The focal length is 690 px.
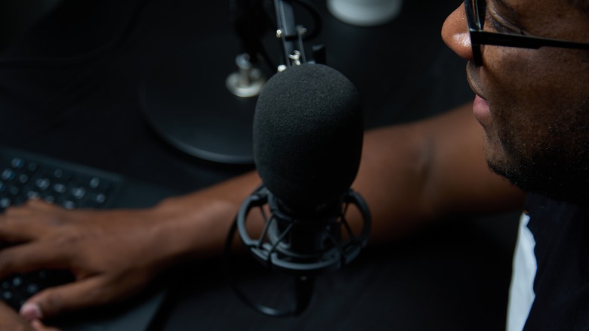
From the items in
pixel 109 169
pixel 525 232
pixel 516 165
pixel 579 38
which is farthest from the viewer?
pixel 109 169

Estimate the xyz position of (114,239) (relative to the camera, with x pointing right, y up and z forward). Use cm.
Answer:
(-21, -9, 81)

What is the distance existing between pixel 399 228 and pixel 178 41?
1.67 ft

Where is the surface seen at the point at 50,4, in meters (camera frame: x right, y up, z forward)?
(-0.50, 0.33, 1.41)

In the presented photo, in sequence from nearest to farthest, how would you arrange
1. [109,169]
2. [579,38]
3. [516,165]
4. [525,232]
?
[579,38]
[516,165]
[525,232]
[109,169]

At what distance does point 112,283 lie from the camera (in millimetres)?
775

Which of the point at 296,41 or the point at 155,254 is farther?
the point at 155,254

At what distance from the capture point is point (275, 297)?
80 centimetres

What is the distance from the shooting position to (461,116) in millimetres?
905

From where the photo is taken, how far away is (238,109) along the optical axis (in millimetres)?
975

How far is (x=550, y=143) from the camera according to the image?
0.54m

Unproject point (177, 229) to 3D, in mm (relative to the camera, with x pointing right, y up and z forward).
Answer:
(-138, -76, 824)

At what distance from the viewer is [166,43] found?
1.13 metres

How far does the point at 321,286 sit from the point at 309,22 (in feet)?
1.58

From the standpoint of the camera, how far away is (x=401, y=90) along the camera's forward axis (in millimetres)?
1066

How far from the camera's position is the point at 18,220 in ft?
2.68

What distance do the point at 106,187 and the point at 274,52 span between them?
0.33m

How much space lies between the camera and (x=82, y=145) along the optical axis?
957 mm

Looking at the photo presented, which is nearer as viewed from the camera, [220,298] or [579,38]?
[579,38]

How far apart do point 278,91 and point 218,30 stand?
0.73 meters

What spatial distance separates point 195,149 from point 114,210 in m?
0.14

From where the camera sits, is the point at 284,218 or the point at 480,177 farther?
the point at 480,177

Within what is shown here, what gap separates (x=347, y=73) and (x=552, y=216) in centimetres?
45
